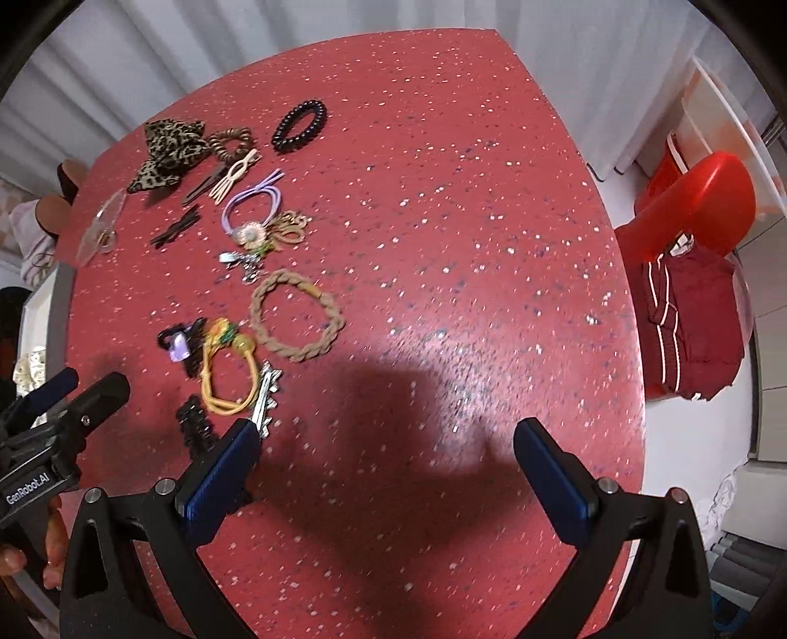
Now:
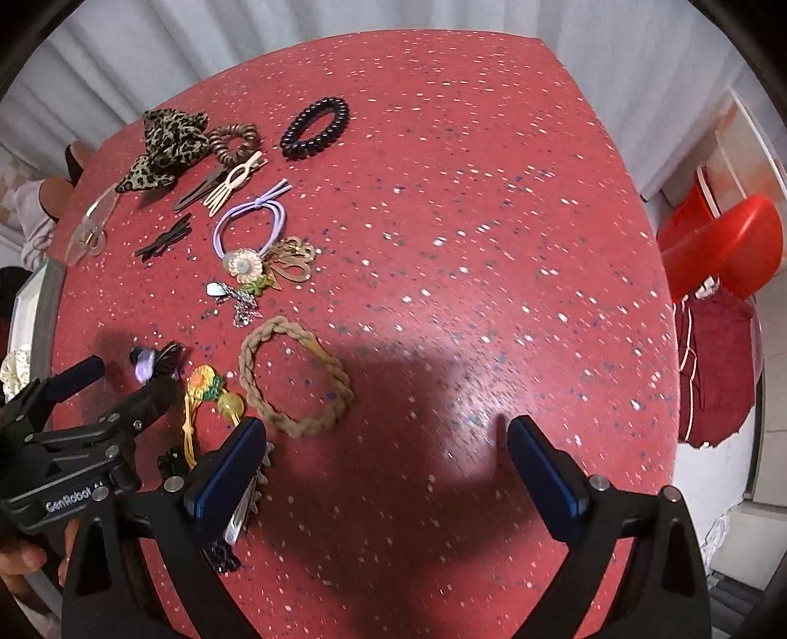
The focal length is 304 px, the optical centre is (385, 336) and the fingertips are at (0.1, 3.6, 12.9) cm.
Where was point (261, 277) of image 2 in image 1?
[265, 243]
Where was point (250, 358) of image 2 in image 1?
[258, 305]
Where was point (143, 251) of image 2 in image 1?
[156, 239]
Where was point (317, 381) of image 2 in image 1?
[314, 315]
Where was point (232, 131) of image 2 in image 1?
[228, 134]
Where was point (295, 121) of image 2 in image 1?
[282, 122]
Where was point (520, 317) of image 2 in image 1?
[474, 252]
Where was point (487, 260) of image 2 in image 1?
[444, 212]
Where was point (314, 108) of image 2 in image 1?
[297, 110]
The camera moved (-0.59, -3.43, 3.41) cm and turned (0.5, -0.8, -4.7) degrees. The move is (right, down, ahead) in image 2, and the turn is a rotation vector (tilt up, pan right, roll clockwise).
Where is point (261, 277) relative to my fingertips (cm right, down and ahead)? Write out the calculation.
In image 1: (265, 243)
Lens distortion: too large to triangulate
Depth ≈ 14.4 cm
Right of the camera ≈ -6.4 cm
Down from the camera ≈ -3.0 cm
From the fingertips = (right, down, depth) − fingertips = (-6.4, -3.0, 14.4) − (0.1, 3.6, 12.9) = (-6.5, -6.6, 1.5) cm
Between the fingers? no
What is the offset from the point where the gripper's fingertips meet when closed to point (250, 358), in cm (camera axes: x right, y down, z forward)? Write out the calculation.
In image 1: (258, 305)
Lens distortion: too large to triangulate
Depth ≈ 13.9 cm
Right of the camera ≈ -6.7 cm
Down from the camera ≈ 1.1 cm
From the fingertips = (right, down, depth) − fingertips = (-6.7, 1.1, 13.9) − (0.1, 3.6, 12.9) = (-6.8, -2.5, 1.0) cm
Between the fingers? no
